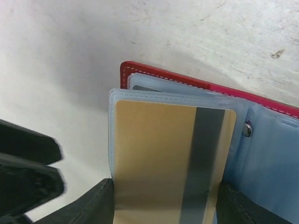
Q: How far laterally do the gripper fingers have to travel to be aligned with the tan card at (x=152, y=172)? Reply in plain English.
A: The horizontal offset in the image from the tool tip to the tan card at (x=152, y=172) is 0.6 centimeters left.
